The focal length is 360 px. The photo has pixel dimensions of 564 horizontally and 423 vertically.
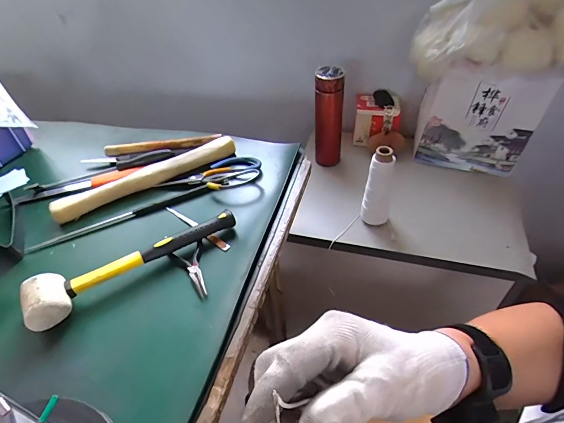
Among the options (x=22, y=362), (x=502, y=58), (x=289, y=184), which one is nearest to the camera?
(x=22, y=362)

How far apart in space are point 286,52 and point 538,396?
3.161 ft

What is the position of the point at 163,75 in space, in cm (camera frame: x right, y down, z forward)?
(-40.8, -46.6, 123.3)

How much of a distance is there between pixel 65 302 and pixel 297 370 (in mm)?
369

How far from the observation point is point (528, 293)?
2.386ft

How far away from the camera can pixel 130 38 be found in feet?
3.727

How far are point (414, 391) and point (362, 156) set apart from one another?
2.631 feet

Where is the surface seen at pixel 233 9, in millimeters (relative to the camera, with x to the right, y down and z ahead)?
(-136, -571, 1017)

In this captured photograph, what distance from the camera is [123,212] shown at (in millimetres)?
612

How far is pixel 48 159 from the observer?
0.772 metres

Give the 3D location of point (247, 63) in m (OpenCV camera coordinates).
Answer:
(-0.110, -0.470, 1.139)

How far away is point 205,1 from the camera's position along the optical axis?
3.351 ft

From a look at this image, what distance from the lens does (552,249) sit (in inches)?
43.27

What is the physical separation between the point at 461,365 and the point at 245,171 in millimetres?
480

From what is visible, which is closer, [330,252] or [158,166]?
[158,166]

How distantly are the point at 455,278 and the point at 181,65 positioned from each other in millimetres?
1040

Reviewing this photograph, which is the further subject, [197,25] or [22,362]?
[197,25]

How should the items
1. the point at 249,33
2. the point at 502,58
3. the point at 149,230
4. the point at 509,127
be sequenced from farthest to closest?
the point at 249,33
the point at 509,127
the point at 502,58
the point at 149,230

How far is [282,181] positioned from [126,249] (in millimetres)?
279

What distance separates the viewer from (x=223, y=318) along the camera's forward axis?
436mm

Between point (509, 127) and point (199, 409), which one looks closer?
point (199, 409)

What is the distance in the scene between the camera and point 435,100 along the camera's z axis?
902 millimetres

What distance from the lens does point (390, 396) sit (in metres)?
0.193
